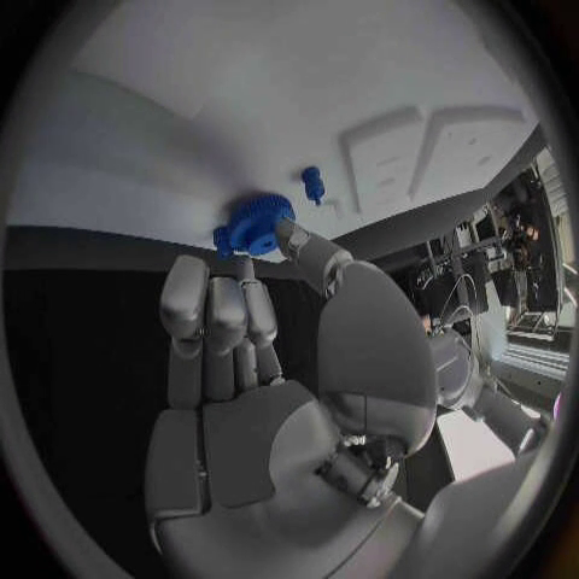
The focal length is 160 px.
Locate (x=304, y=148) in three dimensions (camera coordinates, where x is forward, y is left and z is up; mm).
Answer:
(85, -12, 68)

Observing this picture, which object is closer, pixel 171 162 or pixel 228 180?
pixel 171 162

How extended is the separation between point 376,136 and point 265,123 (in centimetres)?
6.3

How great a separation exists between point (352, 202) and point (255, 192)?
103 mm

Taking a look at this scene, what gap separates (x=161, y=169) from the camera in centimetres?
6.6

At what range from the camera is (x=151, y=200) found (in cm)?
8.2

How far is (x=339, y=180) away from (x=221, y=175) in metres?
0.091

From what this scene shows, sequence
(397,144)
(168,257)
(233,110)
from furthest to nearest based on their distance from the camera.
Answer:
(168,257) → (397,144) → (233,110)

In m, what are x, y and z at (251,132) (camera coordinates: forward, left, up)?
(0.068, 0.017, 0.064)

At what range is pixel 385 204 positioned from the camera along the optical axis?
0.518ft

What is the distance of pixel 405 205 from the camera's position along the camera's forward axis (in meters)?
0.171

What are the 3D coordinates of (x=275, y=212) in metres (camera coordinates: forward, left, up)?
(0.121, 0.007, 0.047)

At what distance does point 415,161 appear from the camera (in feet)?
0.292

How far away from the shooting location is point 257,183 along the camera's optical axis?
10.6 cm

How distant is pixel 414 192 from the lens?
5.19 inches

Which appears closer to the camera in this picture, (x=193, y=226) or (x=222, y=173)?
(x=222, y=173)

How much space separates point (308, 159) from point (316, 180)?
13mm

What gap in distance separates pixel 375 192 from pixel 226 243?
146 millimetres

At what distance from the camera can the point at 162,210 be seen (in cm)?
9.5

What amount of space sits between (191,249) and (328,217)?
16.8 cm

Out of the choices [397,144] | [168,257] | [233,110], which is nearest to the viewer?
[233,110]

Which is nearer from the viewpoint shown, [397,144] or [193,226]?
[397,144]

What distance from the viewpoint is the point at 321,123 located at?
0.226ft
